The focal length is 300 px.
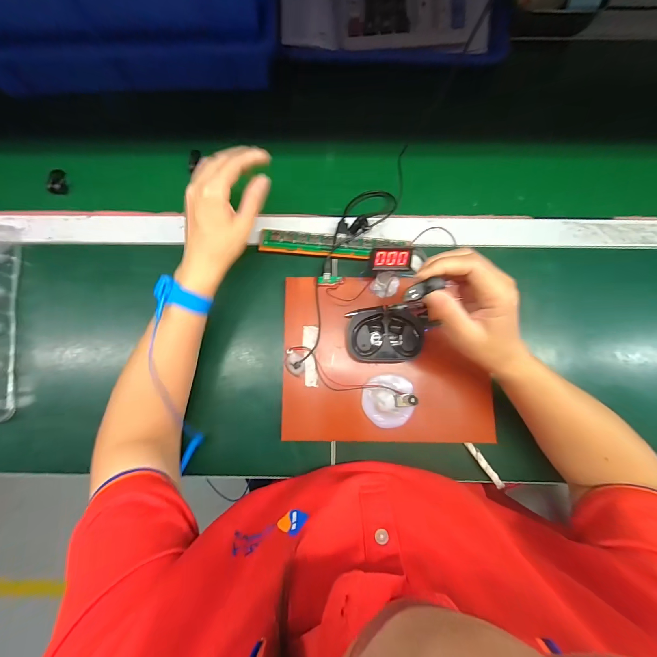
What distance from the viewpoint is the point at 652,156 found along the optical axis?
0.759m

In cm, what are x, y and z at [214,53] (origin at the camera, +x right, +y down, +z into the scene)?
(-15.2, -36.5, 39.4)

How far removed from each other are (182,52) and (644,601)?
0.698 m

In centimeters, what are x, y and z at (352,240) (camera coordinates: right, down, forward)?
(3.1, -11.5, 39.5)

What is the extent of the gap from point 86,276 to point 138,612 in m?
0.386

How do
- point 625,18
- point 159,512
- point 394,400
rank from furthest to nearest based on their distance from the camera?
point 625,18 → point 394,400 → point 159,512

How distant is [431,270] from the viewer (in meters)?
0.255

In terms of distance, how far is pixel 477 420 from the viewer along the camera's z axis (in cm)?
37.1

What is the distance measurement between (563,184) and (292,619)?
1.276 m

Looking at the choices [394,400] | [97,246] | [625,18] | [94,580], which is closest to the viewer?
[94,580]

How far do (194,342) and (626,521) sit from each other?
1.394 ft

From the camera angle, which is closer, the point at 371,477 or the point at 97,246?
the point at 371,477

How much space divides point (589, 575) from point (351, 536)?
175 millimetres

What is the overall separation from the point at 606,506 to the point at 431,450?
15.8 cm

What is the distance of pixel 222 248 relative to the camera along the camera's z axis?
0.317 meters

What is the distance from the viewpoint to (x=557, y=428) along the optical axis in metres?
0.312

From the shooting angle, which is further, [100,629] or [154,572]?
[154,572]

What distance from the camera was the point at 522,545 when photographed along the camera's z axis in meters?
0.273

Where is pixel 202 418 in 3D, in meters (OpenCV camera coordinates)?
(-0.158, 0.111, 0.379)

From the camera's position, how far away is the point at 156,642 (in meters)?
0.178

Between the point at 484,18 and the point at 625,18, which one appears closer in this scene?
the point at 484,18

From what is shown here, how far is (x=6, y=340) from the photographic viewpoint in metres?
0.386

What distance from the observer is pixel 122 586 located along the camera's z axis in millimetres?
202
